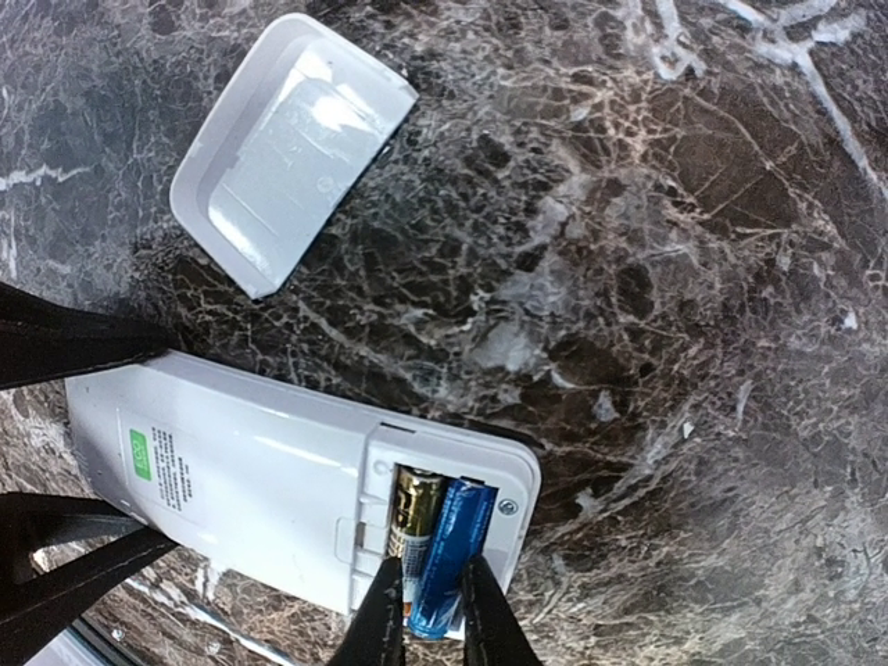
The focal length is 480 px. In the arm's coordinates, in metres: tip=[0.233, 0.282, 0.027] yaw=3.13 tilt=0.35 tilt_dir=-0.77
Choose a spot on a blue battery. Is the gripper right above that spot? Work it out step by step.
Blue battery: pixel (466, 509)
Going straight down, the gripper lands at: (450, 531)
Offset right in the image ≈ 0.007 m
Offset up in the image ≈ 0.017 m
Image right, in the arm's axes = (cos(yaw), sin(yaw)) = (cos(3.13), sin(3.13)) = (-1.000, 0.012)
Image up, in the arm's axes = (-sin(yaw), cos(yaw)) = (-0.012, -1.000)
Move = offset right * image right + offset up * image up = 0.007 * (-1.000, 0.012) + 0.017 * (-0.012, -1.000) = (-0.007, -0.017) m
Target = tip + move = (0.233, 0.282) + (-0.007, -0.017) = (0.226, 0.265) m
Length of the move = sqrt((-0.007)^2 + (-0.017)^2) = 0.018 m
Lined up (within 0.02 m)? 0.018 < 0.02, so yes
